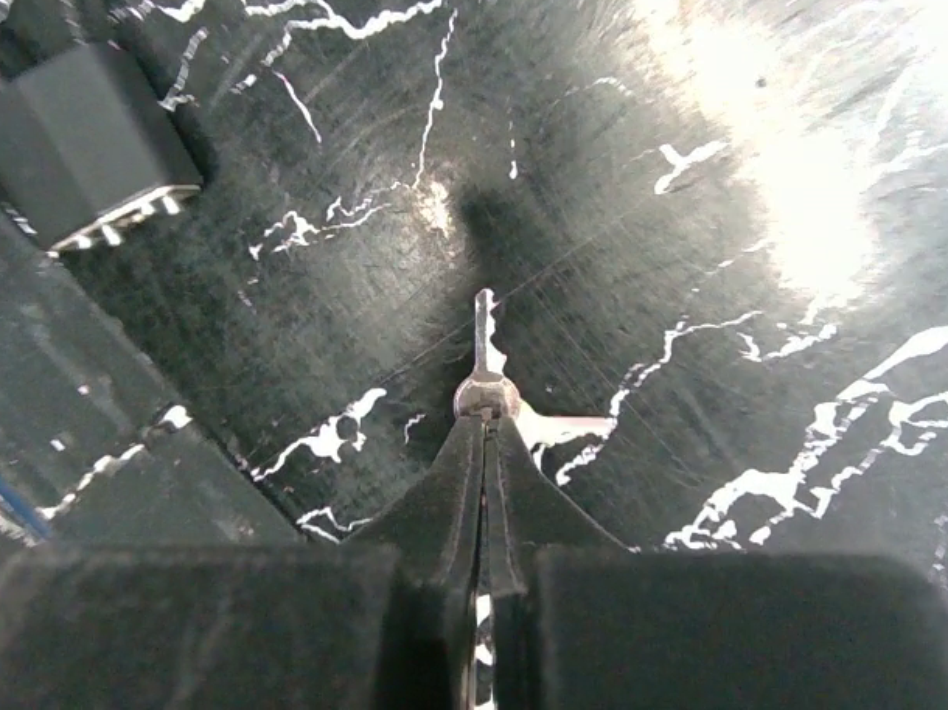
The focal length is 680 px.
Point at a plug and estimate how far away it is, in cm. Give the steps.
Position in the image: (73, 131)
Opposite edges: (11, 194), (160, 108)
Size in the image = sqrt((160 - 11)**2 + (194 - 108)**2) = 172 px
Real size ~ 3.4 cm
Distance = focal length * real size / size in the image = 680 * 3.4 / 172 = 13.4 cm
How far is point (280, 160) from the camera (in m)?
0.150
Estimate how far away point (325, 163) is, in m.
0.149
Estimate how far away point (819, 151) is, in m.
0.139
